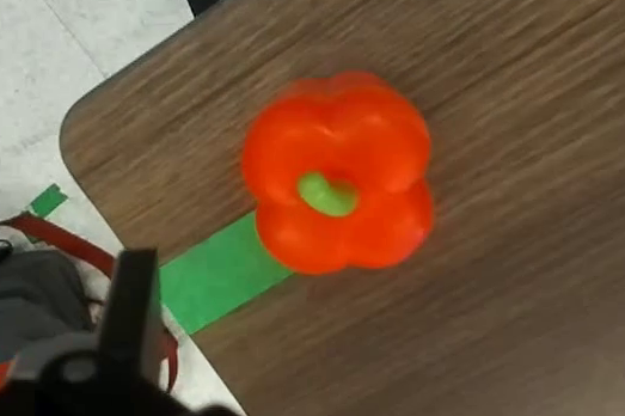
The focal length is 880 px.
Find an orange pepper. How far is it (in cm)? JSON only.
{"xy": [336, 173], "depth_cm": 20.3}
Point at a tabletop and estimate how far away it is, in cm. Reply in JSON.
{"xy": [556, 65], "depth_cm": 25.2}
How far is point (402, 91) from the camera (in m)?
0.26
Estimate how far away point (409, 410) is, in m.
0.29
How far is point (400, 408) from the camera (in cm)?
28.6
